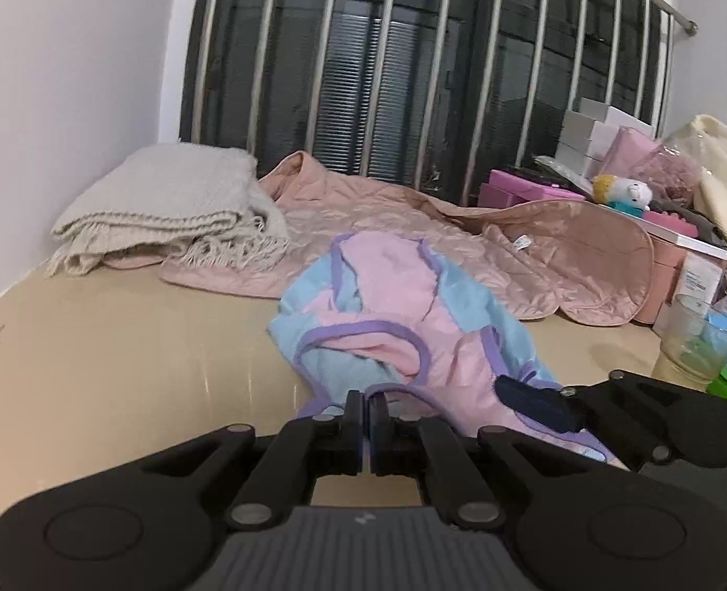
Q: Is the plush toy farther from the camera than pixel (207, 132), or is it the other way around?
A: pixel (207, 132)
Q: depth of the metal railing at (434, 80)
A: ~31.0 inches
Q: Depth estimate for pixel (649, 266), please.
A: ~17.2 inches
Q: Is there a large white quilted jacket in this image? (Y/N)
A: N
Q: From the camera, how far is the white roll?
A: not found
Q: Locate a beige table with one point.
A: (106, 356)
